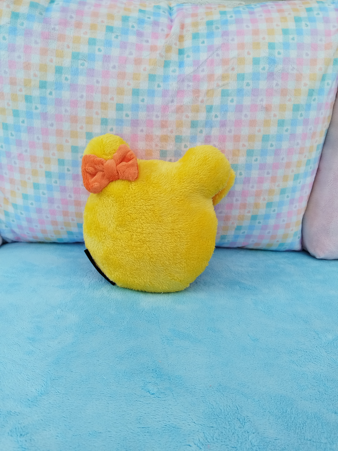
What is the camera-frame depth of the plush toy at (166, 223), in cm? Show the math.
Opposite edges: (122, 139), (123, 287)
Real size across the line of sight ≈ 21.5 cm
Size in pixels = √((123 - 122)² + (287 - 139)²) = 148 px
Focal length ≈ 340 px
Distance = focal length × real size / size in pixels = 340 × 21.5 / 148 = 49.4 cm
